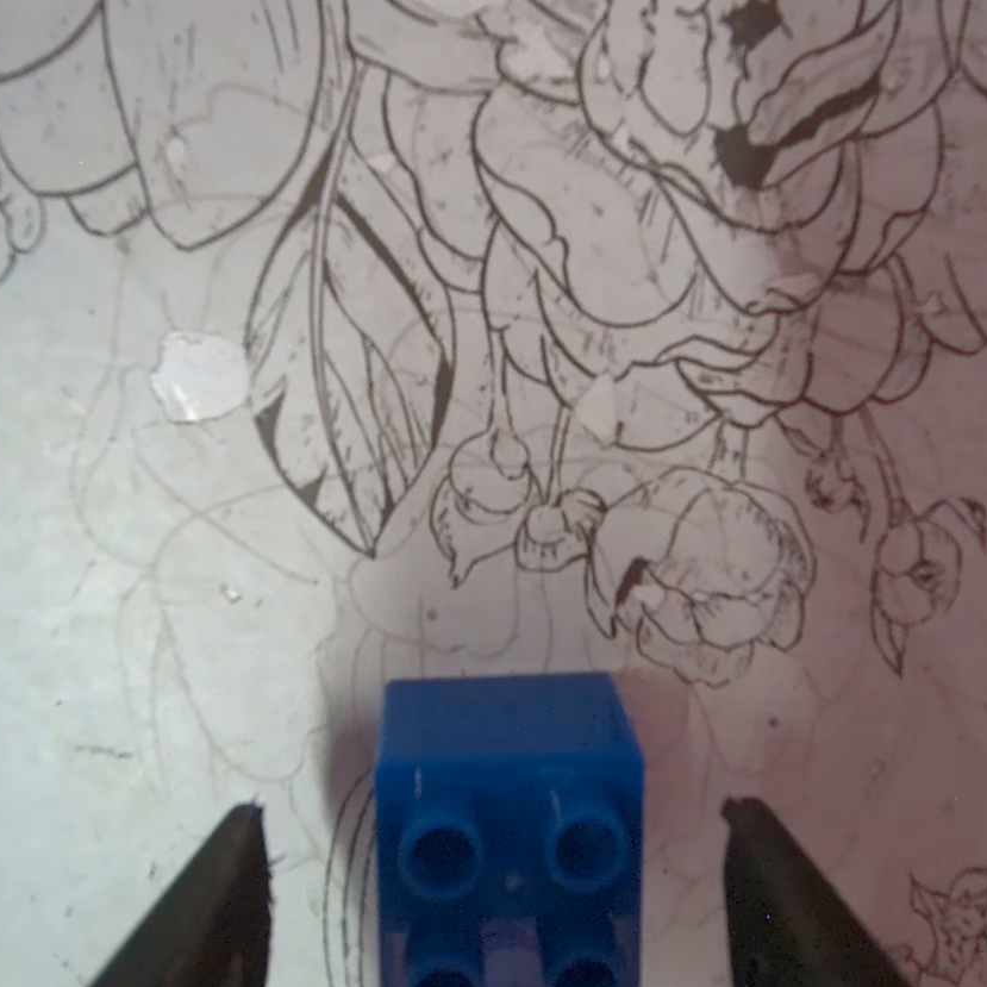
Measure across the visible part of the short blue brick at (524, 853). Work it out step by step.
Real size ≈ 3.0 cm
Edge pixels: (376, 857), (643, 850)
Size in pixels = sqrt((643 - 376)^2 + (857 - 850)^2) = 267 px
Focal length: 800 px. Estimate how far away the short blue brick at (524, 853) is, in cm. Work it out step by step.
Depth = focal length * real size / size in pixels = 800 * 3.0 / 267 = 9.0 cm
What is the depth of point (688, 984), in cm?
11.9
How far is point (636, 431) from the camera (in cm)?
10.8
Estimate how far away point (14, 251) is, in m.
0.10
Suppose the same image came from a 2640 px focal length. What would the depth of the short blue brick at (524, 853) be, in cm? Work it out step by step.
Depth = focal length * real size / size in pixels = 2640 * 3.0 / 267 = 29.7 cm
